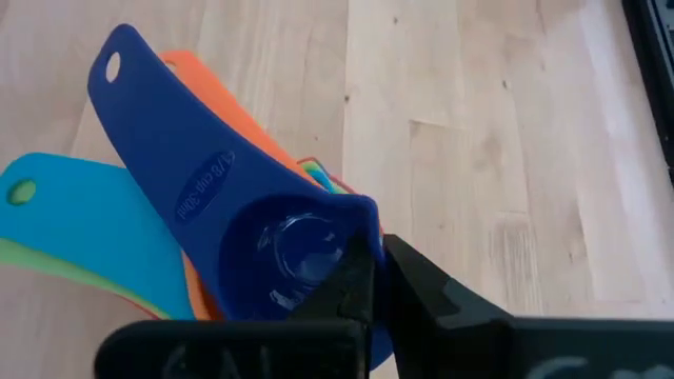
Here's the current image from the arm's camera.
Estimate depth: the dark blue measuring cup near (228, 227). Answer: 9.7 cm
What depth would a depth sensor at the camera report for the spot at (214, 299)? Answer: 10.0 cm
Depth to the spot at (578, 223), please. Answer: 25.0 cm
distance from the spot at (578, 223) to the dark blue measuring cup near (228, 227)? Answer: 26.1 cm
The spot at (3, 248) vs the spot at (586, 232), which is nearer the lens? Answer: the spot at (3, 248)
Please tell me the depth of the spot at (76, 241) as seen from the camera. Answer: 10.5 cm
